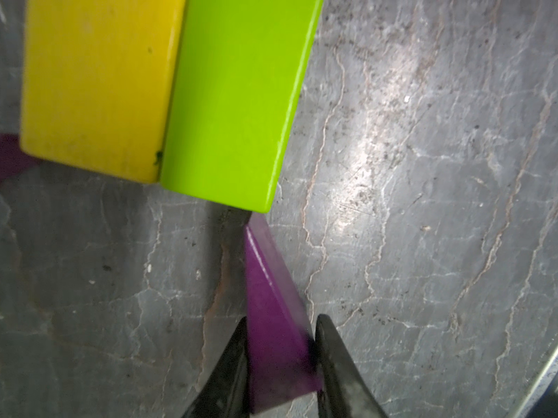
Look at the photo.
TCP delta to the green brick @ [237, 108]: left by 1.1 centimeters, up by 8.1 centimeters and back by 0.4 centimeters
